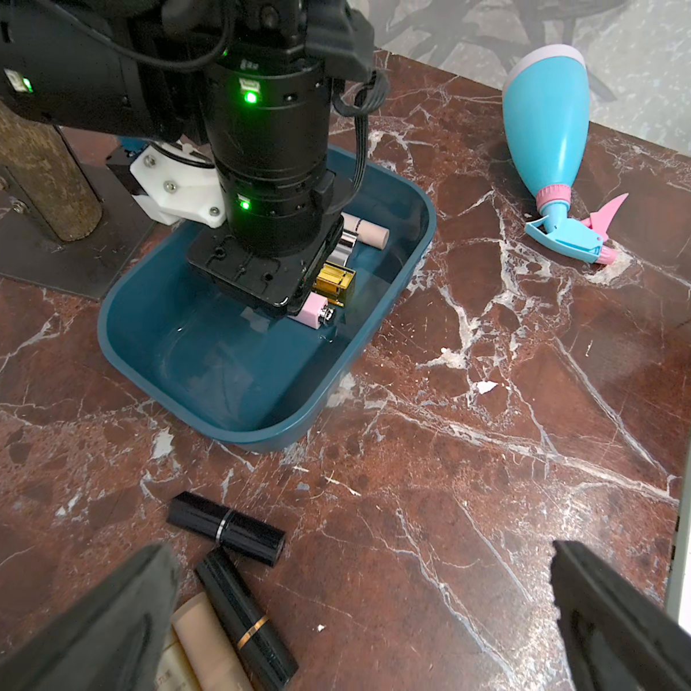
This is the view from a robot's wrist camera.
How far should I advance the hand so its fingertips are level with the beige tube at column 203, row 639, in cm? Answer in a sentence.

Measured along the approach axis, the fingertips are short of the beige tube at column 203, row 639 by 6.0 cm.

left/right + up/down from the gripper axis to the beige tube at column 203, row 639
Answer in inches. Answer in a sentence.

The in-plane displacement from the gripper axis to the beige tube at column 203, row 639 amounts to 3.4 in to the left and 5.8 in down.

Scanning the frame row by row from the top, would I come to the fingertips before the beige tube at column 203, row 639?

Yes.

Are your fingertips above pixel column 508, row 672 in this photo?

Yes.

